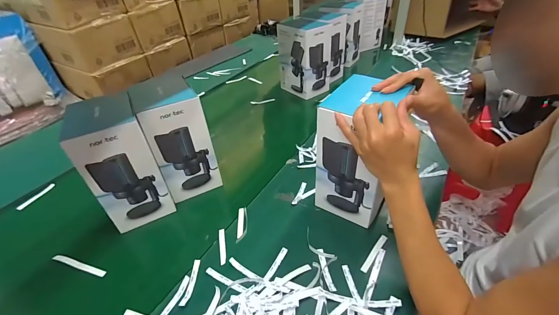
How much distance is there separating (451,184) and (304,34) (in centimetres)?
114.4

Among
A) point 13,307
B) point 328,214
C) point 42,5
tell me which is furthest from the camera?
point 42,5

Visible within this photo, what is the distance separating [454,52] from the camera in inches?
49.77

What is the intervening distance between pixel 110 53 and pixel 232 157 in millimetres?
1027

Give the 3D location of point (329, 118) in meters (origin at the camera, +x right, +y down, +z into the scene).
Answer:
(0.079, -0.062, 0.436)

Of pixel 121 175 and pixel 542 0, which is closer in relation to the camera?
pixel 542 0

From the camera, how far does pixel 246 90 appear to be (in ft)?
6.001

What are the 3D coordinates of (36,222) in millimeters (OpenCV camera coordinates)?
(-588, 157, 666)

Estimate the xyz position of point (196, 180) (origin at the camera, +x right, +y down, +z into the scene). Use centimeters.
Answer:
(-18.7, 5.1, 62.0)

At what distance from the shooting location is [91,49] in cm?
112.1

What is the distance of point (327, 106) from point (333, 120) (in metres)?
0.034

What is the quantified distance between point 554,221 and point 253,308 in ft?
1.310

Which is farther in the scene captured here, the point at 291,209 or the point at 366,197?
the point at 291,209

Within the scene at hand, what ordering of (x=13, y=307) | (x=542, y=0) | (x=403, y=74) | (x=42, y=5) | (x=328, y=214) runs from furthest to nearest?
(x=42, y=5), (x=13, y=307), (x=328, y=214), (x=403, y=74), (x=542, y=0)

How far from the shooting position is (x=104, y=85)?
1211 millimetres

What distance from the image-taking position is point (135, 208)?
1.814ft

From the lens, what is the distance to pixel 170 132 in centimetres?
52.8

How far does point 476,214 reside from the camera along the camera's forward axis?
147.0 centimetres

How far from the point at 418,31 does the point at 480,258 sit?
4.070 feet

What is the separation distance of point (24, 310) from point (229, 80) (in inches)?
37.40

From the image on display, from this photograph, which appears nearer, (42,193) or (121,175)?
(121,175)

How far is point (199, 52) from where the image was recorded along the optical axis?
1.541m

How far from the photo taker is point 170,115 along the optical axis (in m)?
0.516
